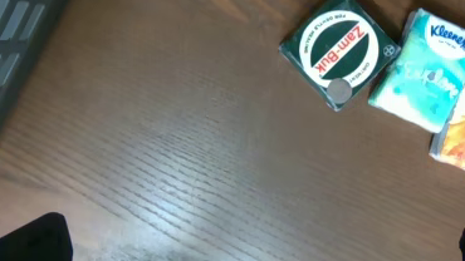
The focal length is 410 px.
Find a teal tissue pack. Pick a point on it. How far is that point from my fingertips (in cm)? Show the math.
Where the fingertips would meet: pixel (257, 238), depth: about 9.5 cm
Teal tissue pack: pixel (416, 93), depth: about 28.0 cm
Ahead = object depth - fingertip depth = 28.0 - 9.5 = 18.5 cm
Right of the fingertips: about 10.7 cm
Down from the fingertips: about -3.4 cm
Total distance = sqrt(ahead^2 + right^2 + down^2) = sqrt(18.5^2 + 10.7^2 + (-3.4)^2) = 21.6 cm
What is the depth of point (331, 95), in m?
0.287
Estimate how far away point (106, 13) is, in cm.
31.1
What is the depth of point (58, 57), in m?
0.313
